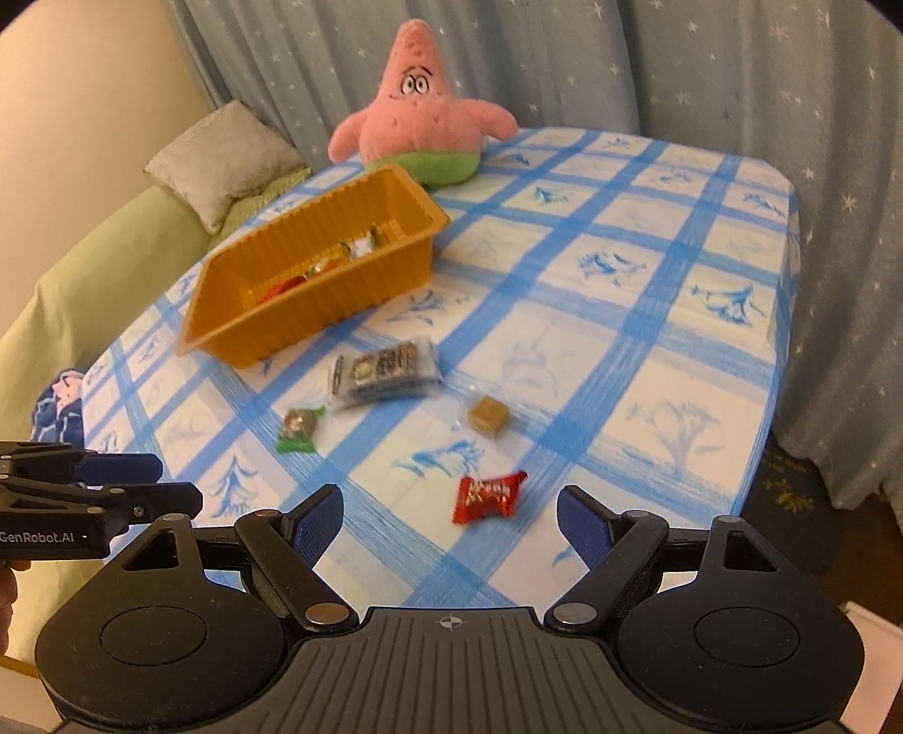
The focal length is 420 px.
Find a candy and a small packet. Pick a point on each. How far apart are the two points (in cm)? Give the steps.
Candy: pixel (481, 498), depth ≈ 21.9 cm
Small packet: pixel (406, 368), depth ≈ 29.3 cm
Gap in the image plane ≈ 8.6 cm
Depth gap = 29.3 - 21.9 = 7.4 cm
Total distance = √(gap in the image plane² + depth gap²) = √(8.6² + 7.4²) = 11.3 cm
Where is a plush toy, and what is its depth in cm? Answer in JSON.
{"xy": [415, 126], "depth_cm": 43.9}
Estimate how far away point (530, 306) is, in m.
0.331
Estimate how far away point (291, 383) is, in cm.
35.0
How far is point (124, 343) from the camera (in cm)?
53.8
